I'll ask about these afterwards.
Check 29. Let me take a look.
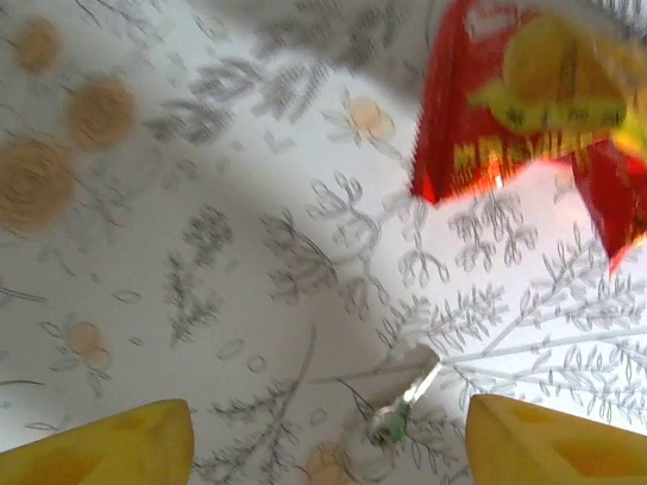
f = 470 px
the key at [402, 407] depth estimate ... 17 centimetres
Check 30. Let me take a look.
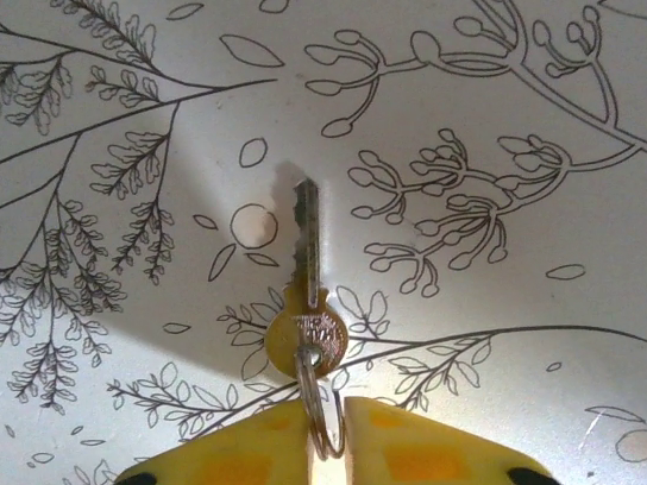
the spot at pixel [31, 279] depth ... 10 centimetres
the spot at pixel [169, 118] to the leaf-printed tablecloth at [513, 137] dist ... 6 centimetres
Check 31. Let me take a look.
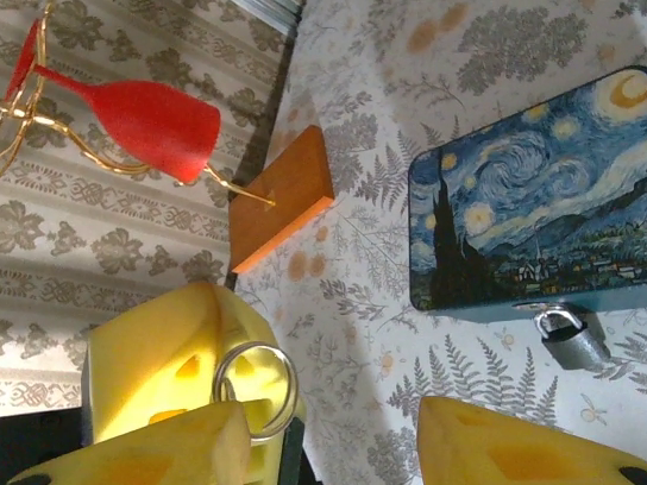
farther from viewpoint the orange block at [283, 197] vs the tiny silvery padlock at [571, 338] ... The orange block
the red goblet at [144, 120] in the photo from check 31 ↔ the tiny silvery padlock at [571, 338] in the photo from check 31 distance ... 38 centimetres
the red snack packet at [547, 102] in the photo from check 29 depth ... 13 centimetres
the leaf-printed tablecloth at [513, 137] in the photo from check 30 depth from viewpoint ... 8 centimetres
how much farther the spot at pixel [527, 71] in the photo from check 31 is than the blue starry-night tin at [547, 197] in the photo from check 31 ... 12 centimetres
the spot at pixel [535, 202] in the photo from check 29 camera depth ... 17 centimetres
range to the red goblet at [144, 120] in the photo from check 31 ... 42 centimetres
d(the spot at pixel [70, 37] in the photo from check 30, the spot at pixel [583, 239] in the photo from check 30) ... 10 centimetres
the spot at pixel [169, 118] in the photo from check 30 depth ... 8 centimetres
